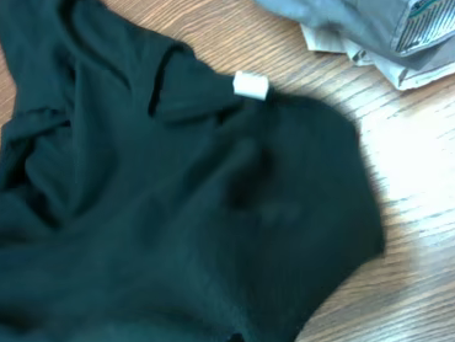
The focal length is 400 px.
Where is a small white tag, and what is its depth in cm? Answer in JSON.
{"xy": [252, 85], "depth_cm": 32.9}
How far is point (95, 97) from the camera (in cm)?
38.4
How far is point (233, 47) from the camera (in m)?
0.354
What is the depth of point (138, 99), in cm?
36.8
